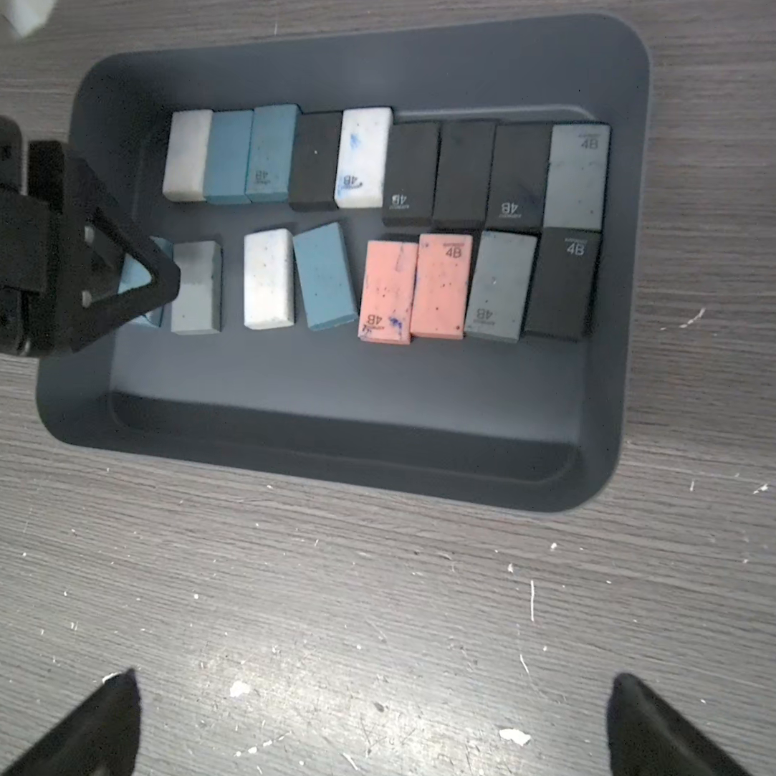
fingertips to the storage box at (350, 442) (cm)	15.5
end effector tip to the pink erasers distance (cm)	17.2
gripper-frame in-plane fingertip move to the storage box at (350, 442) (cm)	left 1.9; down 3.0
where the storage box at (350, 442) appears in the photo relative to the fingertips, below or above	above
